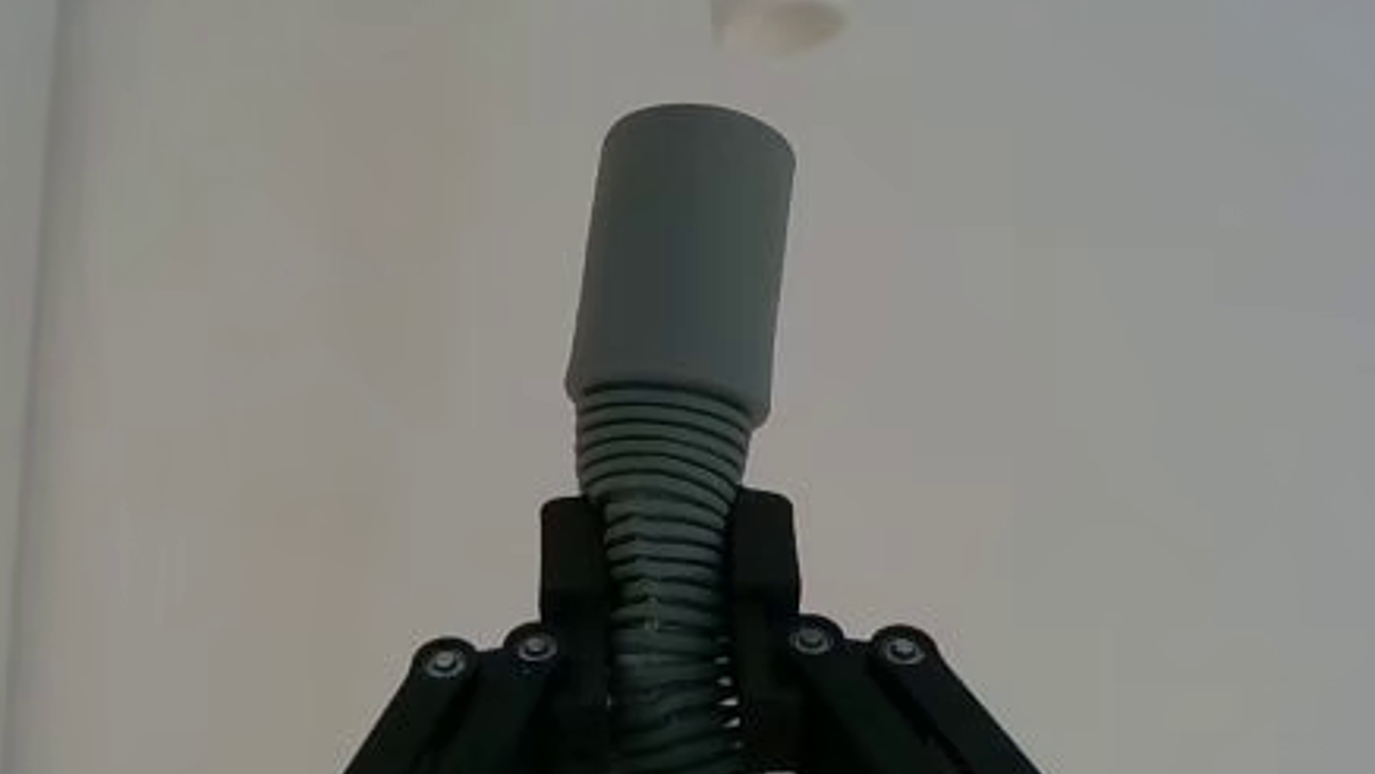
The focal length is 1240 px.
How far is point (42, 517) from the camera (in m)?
0.37
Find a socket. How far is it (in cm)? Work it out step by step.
Position in the image: (690, 246)
Endpoints: (668, 384), (710, 107)
Span in pixels = √((710 − 668)² + (384 − 107)²) = 280 px
Real span ≈ 3.8 cm
Distance from the camera = focal length × real span / span in pixels = 1240 × 3.8 / 280 = 16.8 cm
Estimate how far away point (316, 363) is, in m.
0.46
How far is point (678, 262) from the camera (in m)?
0.16
